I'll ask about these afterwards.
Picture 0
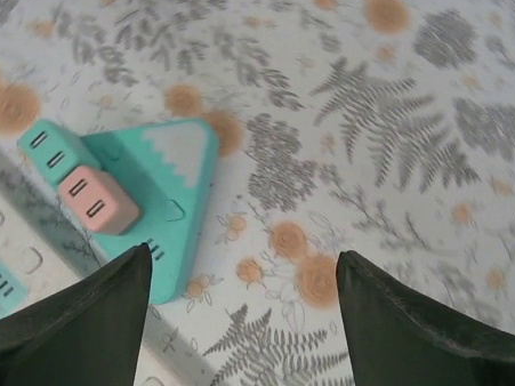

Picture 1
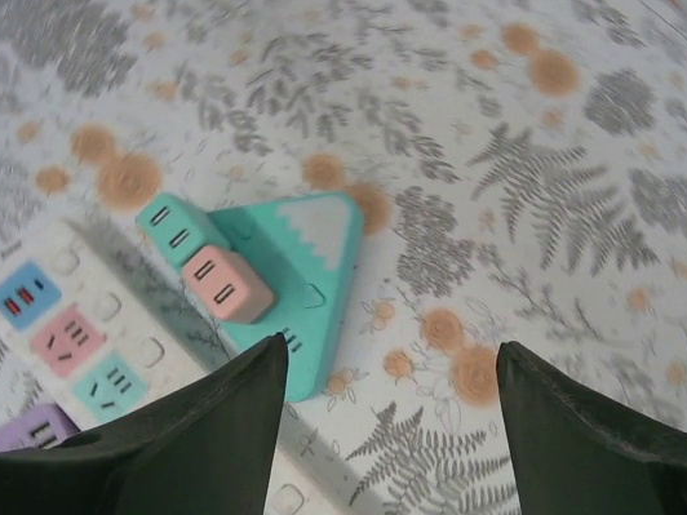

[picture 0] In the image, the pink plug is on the left.
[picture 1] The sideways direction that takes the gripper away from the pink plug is right.
